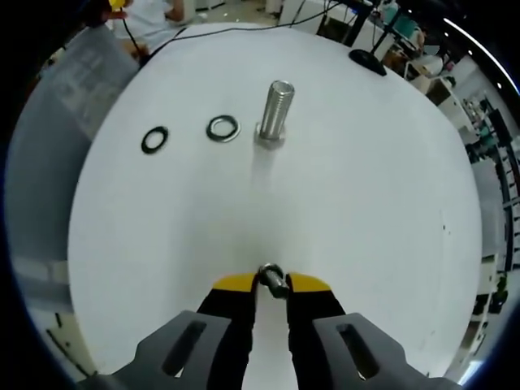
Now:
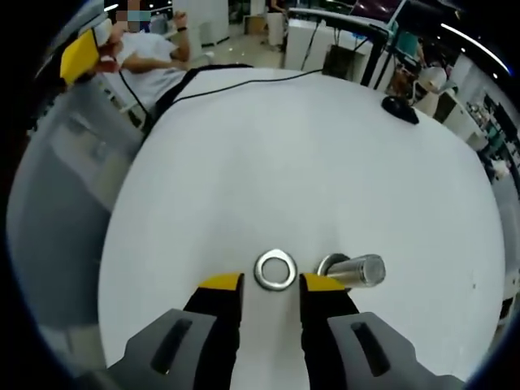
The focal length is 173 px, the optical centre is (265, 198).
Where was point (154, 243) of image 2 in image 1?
[137, 122]
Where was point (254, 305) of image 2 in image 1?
[204, 153]
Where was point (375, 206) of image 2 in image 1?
[321, 105]
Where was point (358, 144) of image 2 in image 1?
[314, 70]
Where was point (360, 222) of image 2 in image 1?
[303, 110]
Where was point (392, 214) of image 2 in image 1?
[338, 114]
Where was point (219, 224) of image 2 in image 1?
[189, 103]
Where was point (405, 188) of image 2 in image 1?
[355, 104]
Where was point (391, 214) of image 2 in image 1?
[336, 114]
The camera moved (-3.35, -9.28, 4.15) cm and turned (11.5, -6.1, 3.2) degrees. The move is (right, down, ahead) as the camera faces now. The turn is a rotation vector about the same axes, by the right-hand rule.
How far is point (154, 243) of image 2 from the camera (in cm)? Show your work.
In image 1: (137, 122)
Lens distortion: too large to triangulate
Depth ≈ 13.8 cm
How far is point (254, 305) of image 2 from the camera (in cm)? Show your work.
In image 1: (204, 153)
Lens distortion: too large to triangulate
Depth ≈ 11.9 cm
